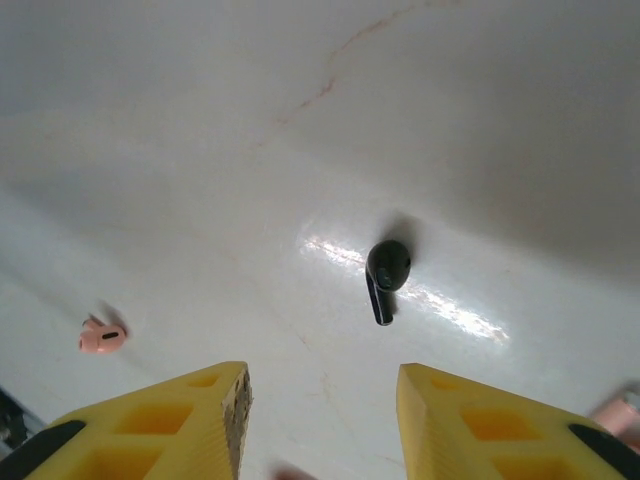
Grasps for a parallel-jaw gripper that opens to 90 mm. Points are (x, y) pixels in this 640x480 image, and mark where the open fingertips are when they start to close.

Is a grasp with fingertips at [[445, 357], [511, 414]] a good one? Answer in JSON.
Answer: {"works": false, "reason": "misses"}

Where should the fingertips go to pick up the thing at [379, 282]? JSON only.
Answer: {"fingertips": [[366, 290], [423, 225]]}

